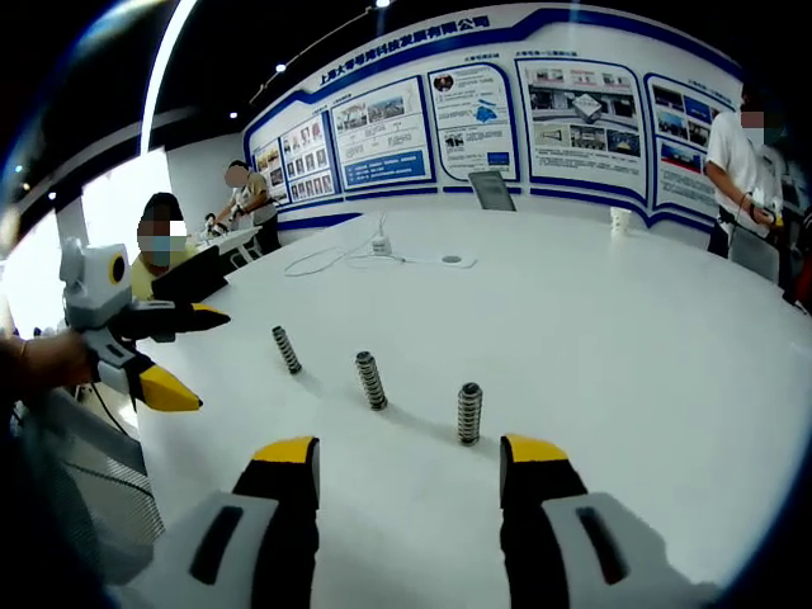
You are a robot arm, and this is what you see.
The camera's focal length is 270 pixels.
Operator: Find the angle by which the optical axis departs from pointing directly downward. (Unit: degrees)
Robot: 62
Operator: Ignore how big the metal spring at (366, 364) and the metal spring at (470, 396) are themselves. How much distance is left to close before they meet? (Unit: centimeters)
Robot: 7.0
